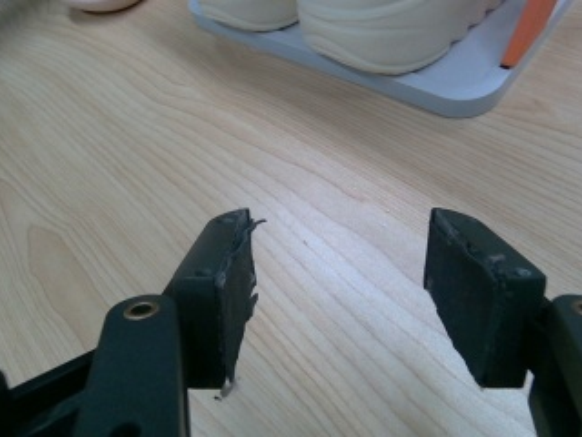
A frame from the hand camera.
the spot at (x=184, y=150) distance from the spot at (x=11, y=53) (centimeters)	24.2
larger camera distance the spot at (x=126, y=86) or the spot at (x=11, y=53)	spot at (x=11, y=53)
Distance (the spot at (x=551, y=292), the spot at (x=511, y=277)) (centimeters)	10.1
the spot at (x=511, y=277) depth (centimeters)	6.8
